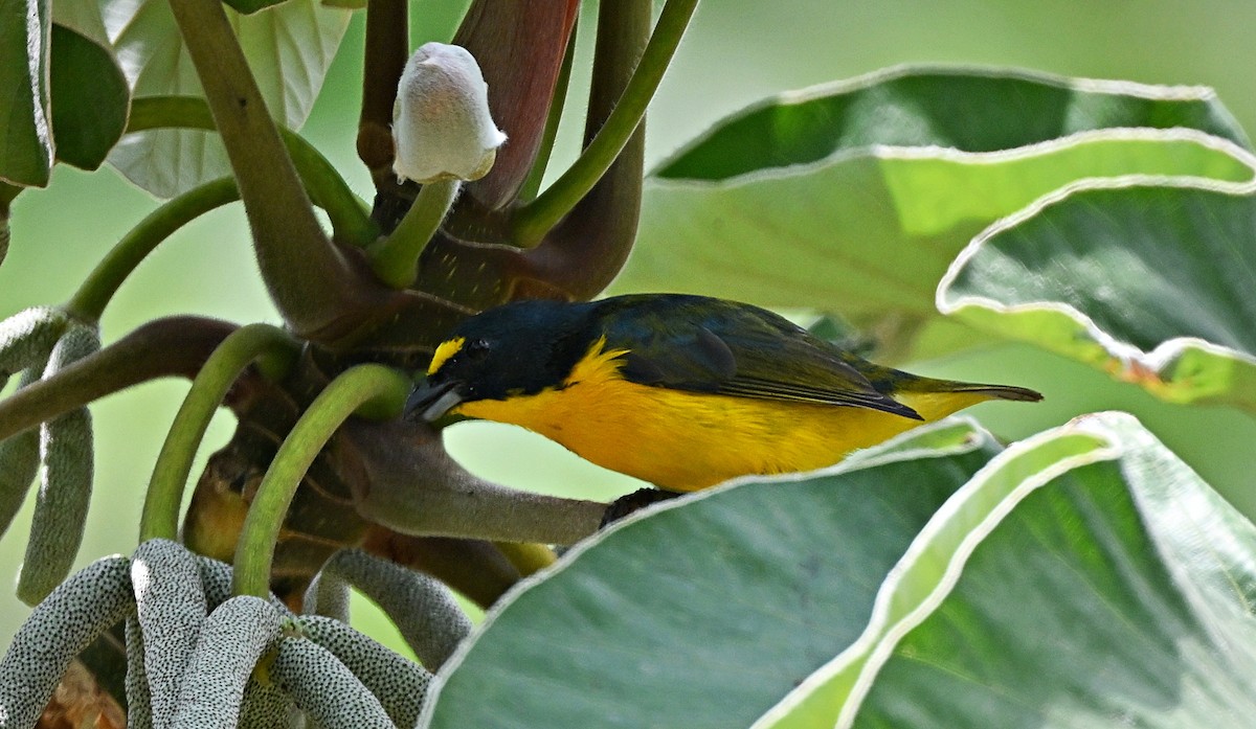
I'd like to know the width of the bird located at 680,389. -> My estimate is 3.8 cm.
Check the length of the bird located at 680,389. -> 11.8 cm end to end.
Need depth of the bird located at 680,389 from the camera. -> Depth: 42.9 cm.
